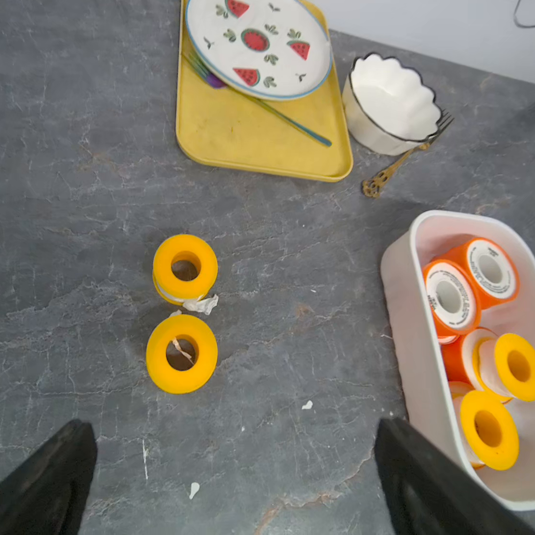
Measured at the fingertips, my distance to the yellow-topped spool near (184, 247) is 0.21 metres.
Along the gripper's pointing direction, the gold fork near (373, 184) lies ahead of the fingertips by 0.35 metres.
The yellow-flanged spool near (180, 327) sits 0.18 metres from the gripper's fingertips.
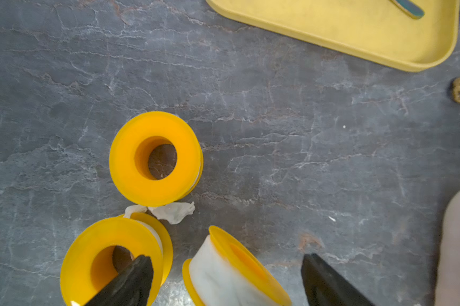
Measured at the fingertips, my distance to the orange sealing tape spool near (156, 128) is 0.09 metres.
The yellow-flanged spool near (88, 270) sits 0.08 metres from the gripper's fingertips.
